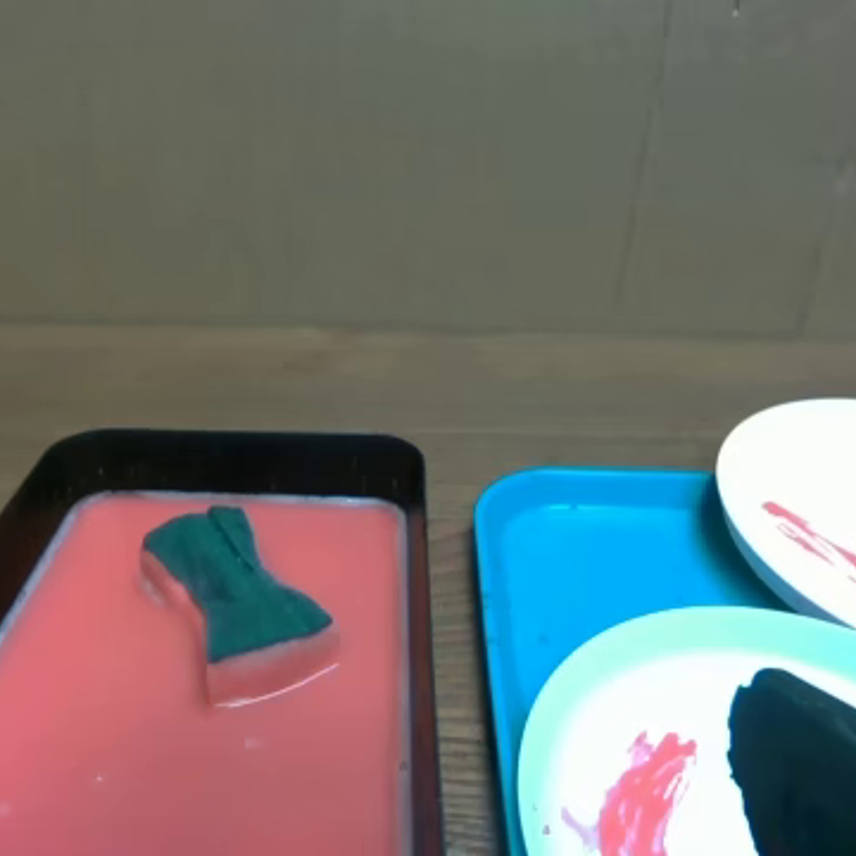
In this image, the light blue plate near (695, 645) sits on the gripper's right.
